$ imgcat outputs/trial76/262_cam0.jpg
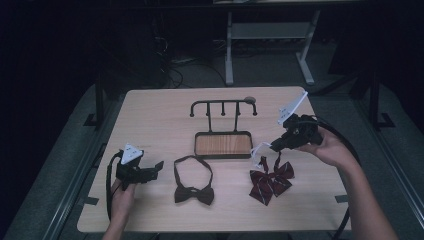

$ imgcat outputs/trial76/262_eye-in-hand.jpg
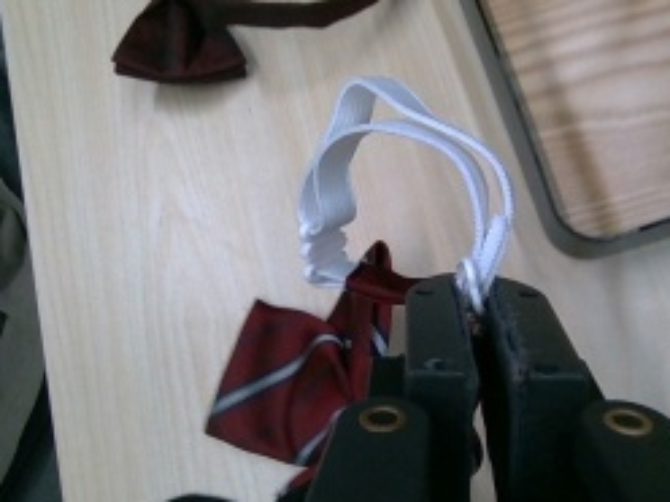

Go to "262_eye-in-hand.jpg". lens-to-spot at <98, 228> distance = 0.293 m
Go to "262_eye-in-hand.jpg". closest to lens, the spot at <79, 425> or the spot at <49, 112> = the spot at <79, 425>
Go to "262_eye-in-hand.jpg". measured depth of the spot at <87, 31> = 0.327 m
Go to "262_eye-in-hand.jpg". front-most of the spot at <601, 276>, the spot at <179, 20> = the spot at <601, 276>
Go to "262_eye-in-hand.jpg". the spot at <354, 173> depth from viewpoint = 0.273 m
